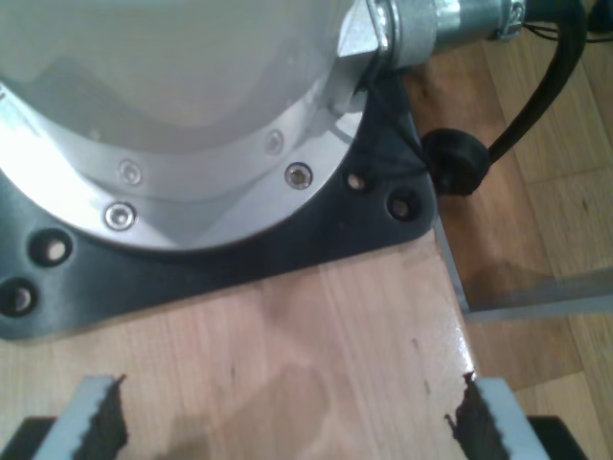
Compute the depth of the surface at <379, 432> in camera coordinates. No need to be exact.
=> That's 19 centimeters.
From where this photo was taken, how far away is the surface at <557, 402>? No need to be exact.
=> The surface at <557, 402> sits about 111 centimeters away.
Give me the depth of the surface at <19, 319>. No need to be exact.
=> About 18 centimeters from the camera.
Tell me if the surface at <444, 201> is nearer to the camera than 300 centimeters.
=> yes
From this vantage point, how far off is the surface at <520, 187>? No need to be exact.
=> 117 centimeters from the camera.
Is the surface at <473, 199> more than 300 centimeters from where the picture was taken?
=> no
